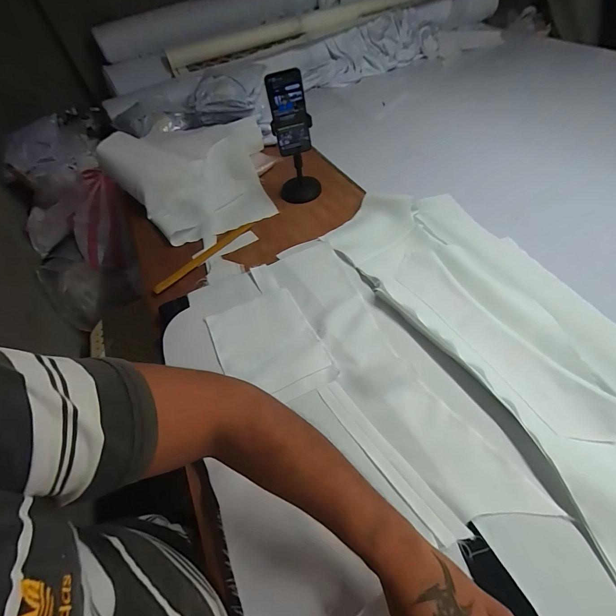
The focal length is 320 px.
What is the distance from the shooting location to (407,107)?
140.2 cm

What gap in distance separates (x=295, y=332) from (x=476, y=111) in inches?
59.53

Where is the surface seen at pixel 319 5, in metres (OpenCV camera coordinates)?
(0.049, -1.284, 1.368)

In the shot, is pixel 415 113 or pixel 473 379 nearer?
pixel 473 379

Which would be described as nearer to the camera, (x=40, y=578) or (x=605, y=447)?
(x=40, y=578)

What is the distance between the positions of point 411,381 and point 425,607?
0.902ft

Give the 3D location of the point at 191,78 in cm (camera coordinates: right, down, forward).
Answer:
(-44.2, -87.2, 122.3)

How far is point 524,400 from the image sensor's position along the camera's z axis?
468 millimetres

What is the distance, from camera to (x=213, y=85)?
3.311ft

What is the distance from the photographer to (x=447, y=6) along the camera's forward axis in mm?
1382

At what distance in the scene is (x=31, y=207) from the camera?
3.760 ft

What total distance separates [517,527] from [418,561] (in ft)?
0.57

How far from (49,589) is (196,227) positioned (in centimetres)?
75.7

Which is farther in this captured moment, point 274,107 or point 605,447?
point 274,107

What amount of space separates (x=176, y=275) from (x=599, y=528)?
2.633ft

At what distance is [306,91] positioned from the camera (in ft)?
4.36

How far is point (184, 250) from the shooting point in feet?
2.69

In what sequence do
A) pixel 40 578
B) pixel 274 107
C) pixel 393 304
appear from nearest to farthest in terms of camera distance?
1. pixel 40 578
2. pixel 393 304
3. pixel 274 107

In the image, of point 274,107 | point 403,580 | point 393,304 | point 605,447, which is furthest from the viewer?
point 274,107

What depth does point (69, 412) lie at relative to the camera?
0.20 metres

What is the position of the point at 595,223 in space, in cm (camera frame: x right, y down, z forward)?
(142.2, -41.6, 159.6)

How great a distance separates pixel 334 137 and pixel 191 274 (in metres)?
1.12

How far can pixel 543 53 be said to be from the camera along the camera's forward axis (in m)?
1.39
